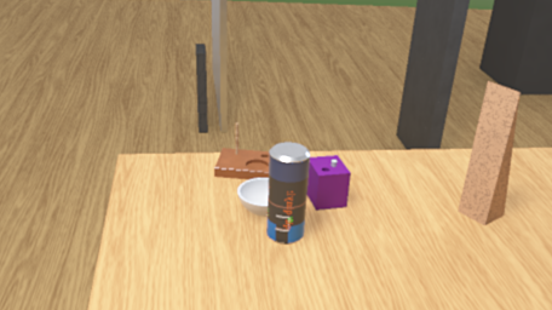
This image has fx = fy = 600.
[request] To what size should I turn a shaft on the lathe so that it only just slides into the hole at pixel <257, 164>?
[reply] 0.038 m
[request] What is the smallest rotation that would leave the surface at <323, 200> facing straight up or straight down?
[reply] 90 deg
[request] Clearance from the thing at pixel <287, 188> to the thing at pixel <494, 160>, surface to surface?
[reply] 0.258 m
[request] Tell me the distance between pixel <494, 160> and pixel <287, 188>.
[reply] 0.309 m
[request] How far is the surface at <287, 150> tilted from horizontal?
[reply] 1 deg
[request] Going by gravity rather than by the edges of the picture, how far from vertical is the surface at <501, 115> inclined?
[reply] 0 deg
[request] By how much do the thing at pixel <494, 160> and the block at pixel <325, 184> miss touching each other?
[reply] 0.176 m
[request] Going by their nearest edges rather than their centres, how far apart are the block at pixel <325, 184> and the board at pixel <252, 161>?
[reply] 0.051 m
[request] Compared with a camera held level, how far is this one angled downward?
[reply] 26 deg
